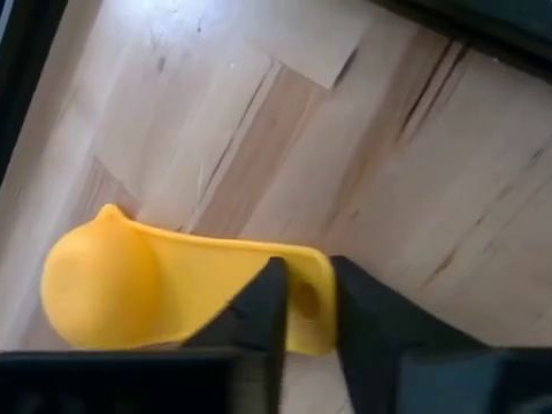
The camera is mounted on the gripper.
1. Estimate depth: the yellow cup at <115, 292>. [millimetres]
120mm
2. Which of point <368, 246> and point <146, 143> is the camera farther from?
point <146, 143>
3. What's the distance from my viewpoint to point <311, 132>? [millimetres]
105mm
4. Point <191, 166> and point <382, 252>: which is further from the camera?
point <191, 166>
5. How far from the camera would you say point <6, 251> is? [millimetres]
174mm
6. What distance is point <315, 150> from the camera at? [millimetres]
104mm
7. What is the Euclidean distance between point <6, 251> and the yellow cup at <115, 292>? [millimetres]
93mm
